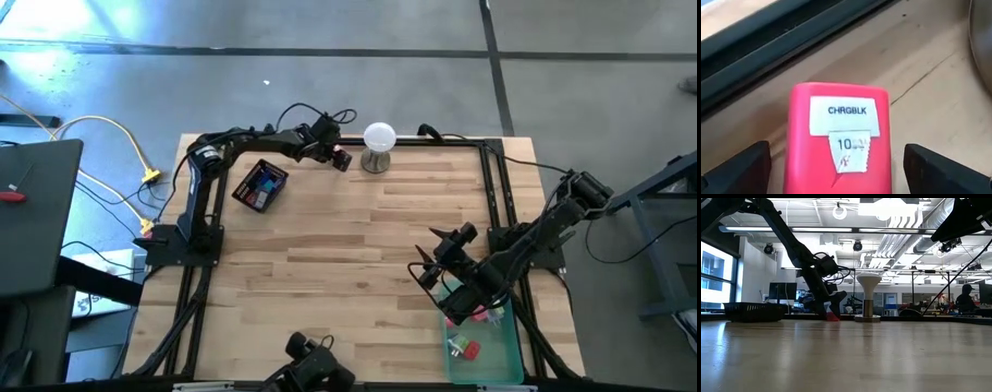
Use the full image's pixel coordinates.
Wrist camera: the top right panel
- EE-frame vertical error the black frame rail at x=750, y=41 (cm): 5 up
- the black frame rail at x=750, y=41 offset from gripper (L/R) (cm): 3 to the left
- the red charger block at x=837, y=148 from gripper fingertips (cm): 3
